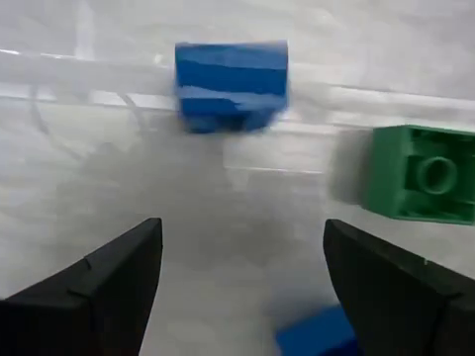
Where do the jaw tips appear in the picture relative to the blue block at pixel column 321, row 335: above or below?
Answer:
In the picture, the jaw tips are above the blue block at pixel column 321, row 335.
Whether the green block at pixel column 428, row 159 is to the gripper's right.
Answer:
Yes
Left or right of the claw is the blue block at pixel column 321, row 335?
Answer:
The answer is right.
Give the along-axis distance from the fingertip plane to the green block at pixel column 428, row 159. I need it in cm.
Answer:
Close to 1.4 centimetres.
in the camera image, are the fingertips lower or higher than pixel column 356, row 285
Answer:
In the camera image, the fingertips appear higher than pixel column 356, row 285.
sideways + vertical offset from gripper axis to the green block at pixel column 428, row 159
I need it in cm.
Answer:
You'd move 6.6 centimetres to the right and 2.1 centimetres up.
